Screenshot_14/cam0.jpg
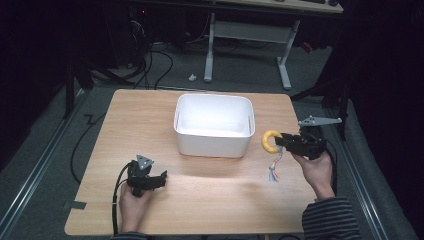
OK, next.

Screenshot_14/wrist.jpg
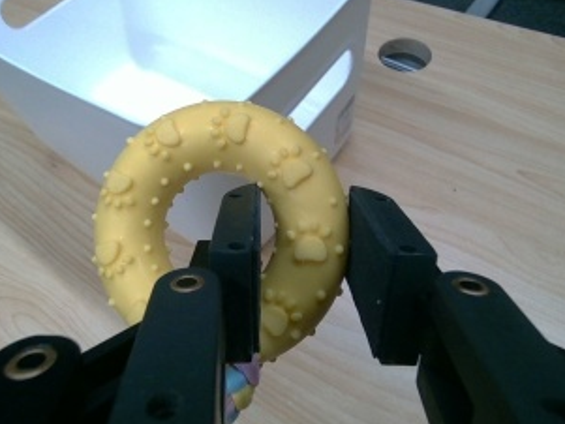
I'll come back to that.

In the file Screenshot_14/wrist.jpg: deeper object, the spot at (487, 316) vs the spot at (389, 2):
the spot at (389, 2)
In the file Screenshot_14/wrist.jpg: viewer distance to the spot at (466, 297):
0.068 m
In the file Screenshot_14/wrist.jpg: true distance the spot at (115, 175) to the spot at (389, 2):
0.427 m
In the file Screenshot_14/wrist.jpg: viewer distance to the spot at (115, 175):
0.097 m
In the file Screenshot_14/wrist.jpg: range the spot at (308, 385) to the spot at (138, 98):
0.295 m
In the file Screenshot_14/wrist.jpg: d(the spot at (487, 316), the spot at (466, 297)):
0.005 m
